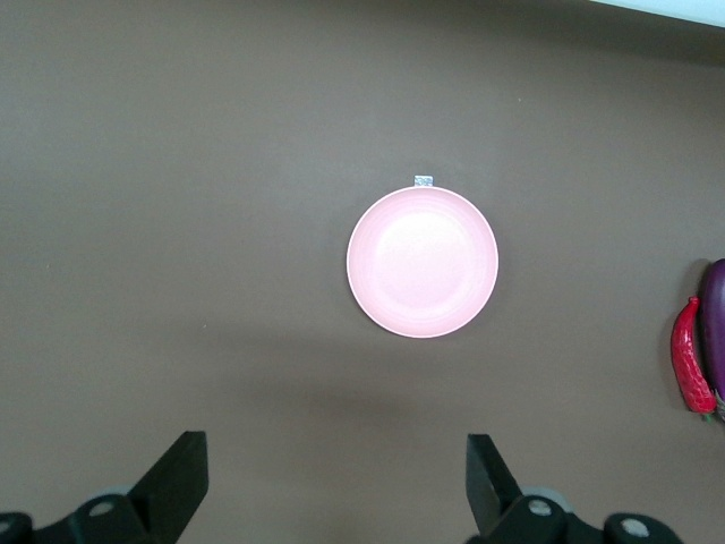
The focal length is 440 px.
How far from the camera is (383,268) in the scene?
59.0 centimetres

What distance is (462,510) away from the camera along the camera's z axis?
0.63 meters

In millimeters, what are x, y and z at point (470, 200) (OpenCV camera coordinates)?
(141, -104, 593)

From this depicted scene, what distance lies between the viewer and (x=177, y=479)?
0.13 metres

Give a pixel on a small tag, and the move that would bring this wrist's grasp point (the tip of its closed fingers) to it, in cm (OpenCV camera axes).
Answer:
(423, 180), offset (8.7, -19.1, 42.3)

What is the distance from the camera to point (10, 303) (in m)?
0.59

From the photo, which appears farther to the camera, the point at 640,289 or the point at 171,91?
the point at 640,289

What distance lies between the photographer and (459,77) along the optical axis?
0.58 metres

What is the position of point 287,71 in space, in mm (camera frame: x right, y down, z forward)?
(-103, -267, 570)

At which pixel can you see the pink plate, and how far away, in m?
(423, 263), 0.592 m

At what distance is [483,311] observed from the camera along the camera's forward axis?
607mm

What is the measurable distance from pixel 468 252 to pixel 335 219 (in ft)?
0.60

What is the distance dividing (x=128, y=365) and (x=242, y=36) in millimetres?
465

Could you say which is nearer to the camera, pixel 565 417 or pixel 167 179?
pixel 167 179

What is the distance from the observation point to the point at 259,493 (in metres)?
0.62

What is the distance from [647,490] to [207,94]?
83.1 centimetres

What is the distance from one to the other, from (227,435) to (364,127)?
462mm

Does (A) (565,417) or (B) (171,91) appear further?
(A) (565,417)

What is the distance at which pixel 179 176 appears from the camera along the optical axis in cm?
57.8
